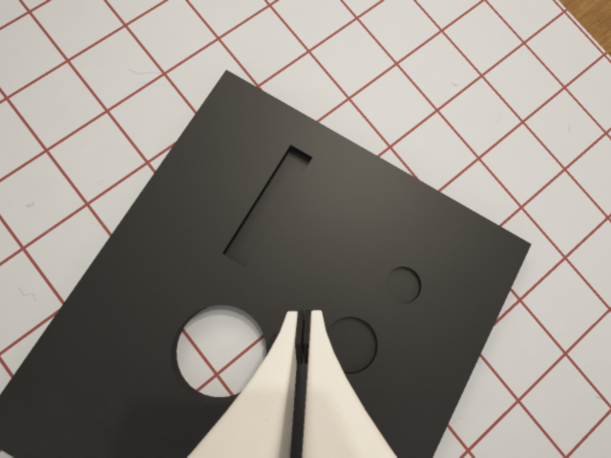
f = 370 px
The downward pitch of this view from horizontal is 81 deg.
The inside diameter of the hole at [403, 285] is 0.02 meters.
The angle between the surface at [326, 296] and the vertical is 90 deg.
